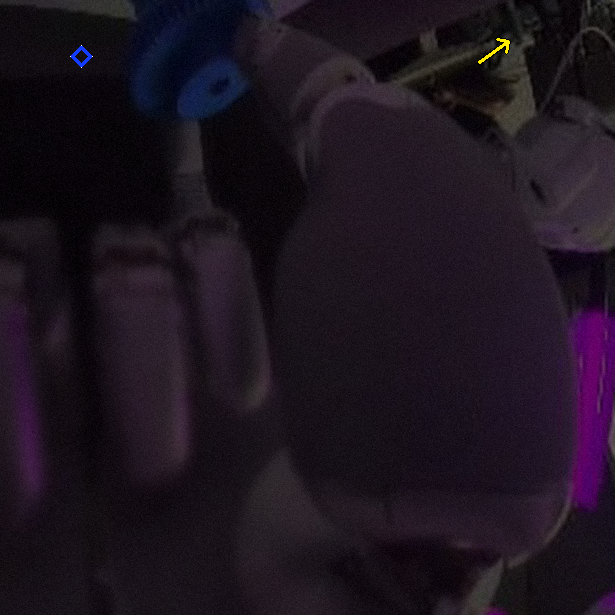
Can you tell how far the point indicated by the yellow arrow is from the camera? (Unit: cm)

102.5 centimetres

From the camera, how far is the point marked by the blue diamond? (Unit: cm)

17.3 centimetres

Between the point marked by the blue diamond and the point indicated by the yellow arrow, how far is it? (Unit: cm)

146.0 centimetres

